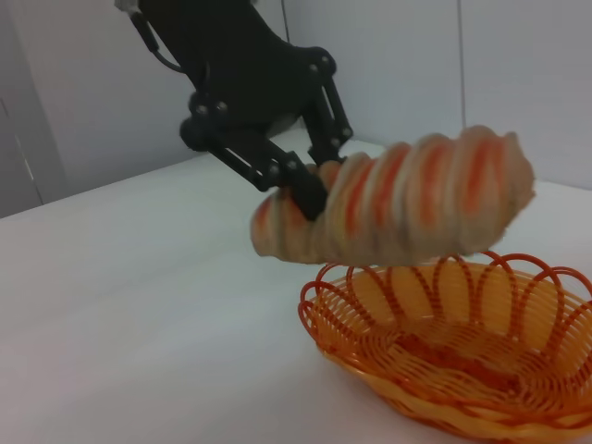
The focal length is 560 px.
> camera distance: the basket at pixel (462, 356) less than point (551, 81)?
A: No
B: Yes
B: Yes
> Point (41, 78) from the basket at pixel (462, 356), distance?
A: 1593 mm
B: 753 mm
B: 753 mm
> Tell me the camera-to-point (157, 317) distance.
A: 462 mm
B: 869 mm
A: 462 mm
